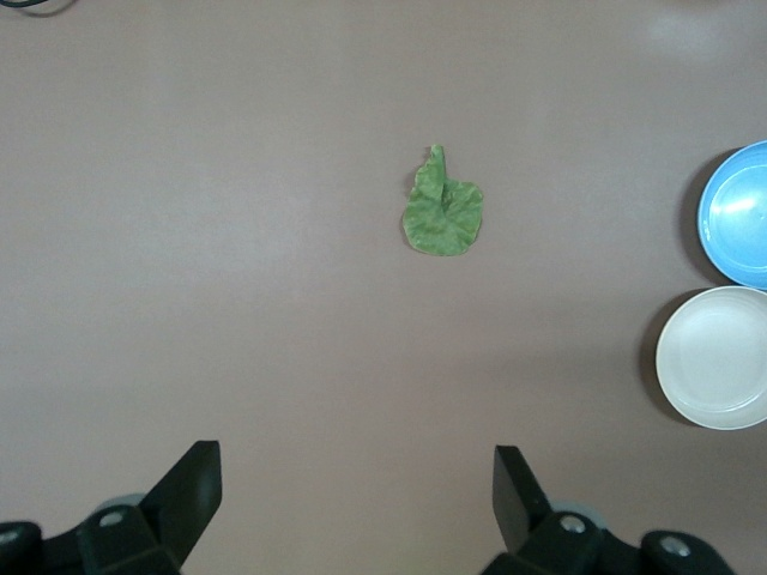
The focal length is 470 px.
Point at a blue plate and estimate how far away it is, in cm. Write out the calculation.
Location: (734, 203)
Edges: (732, 156), (732, 278)
Apparent size = 278 - 156 = 122 px
Physical size: about 16.1 cm
Distance from the camera = focal length * physical size / apparent size = 470 * 16.1 / 122 = 62.0 cm
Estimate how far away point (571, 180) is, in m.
0.636
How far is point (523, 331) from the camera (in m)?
0.652
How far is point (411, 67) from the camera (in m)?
0.631
